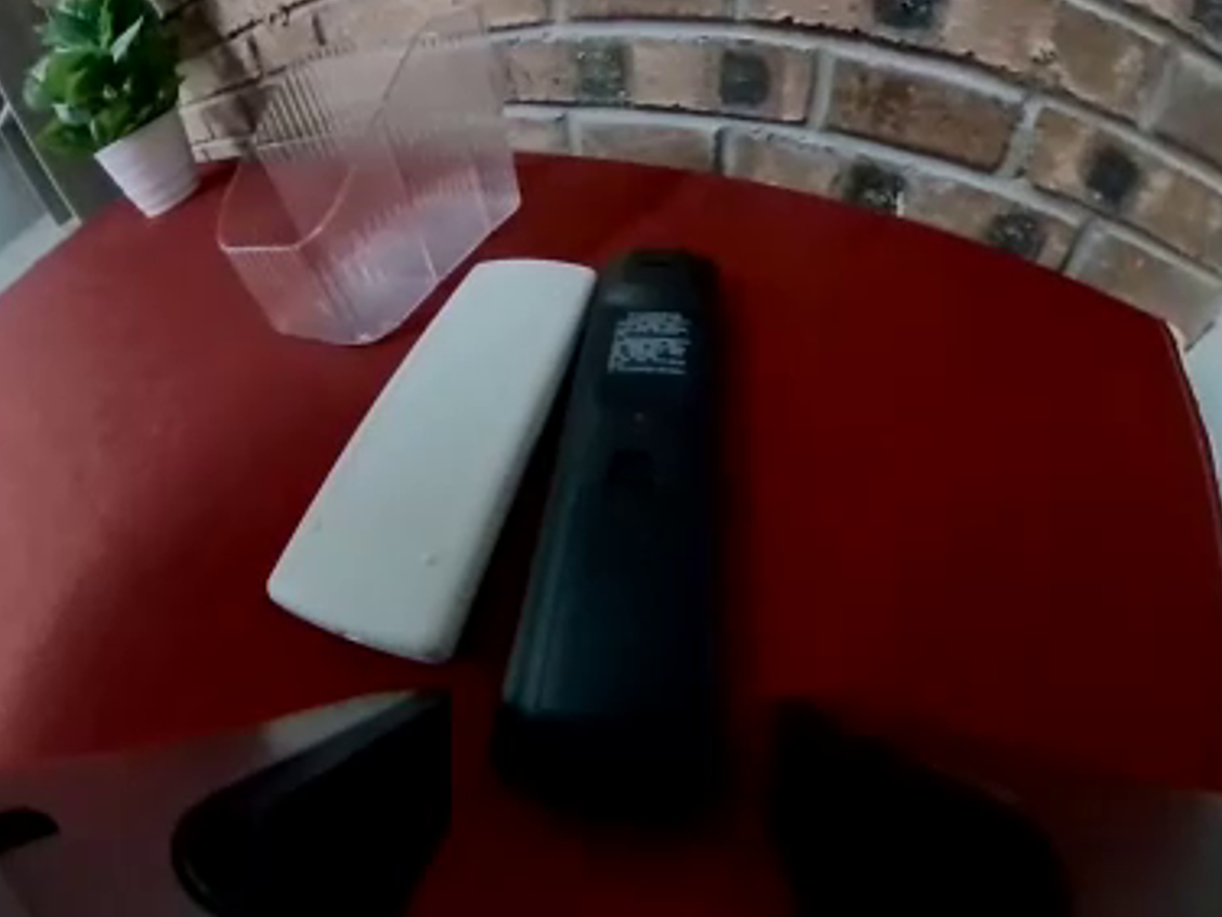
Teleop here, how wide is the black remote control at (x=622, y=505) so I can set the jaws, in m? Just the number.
0.047
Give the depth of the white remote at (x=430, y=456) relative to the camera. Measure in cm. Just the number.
15.0
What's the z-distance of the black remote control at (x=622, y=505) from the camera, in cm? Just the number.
12.9
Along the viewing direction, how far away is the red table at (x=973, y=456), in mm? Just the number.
147
